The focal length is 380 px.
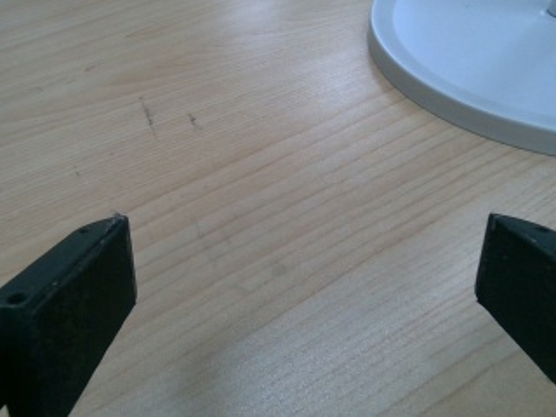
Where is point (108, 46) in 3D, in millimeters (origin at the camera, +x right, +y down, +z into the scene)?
(-118, -113, 258)

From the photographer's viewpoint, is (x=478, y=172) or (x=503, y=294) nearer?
(x=503, y=294)

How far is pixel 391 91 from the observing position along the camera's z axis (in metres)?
0.201

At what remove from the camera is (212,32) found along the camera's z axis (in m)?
0.257

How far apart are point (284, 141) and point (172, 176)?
0.183 ft

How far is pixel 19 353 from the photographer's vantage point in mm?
59

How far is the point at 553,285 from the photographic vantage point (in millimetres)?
70

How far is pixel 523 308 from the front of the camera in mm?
78

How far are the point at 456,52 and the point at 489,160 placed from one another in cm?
6.8

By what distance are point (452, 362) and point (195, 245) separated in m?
0.099

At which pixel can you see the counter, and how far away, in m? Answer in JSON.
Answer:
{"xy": [244, 174], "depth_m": 0.173}

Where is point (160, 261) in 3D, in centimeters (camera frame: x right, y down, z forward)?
(-4.7, 2.1, 14.8)

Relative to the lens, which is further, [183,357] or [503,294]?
[183,357]

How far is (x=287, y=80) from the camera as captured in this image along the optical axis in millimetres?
215

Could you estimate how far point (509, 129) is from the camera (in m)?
0.166

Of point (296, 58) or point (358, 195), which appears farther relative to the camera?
point (296, 58)

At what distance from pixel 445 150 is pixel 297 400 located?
0.404 ft

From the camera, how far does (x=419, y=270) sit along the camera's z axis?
13.7cm
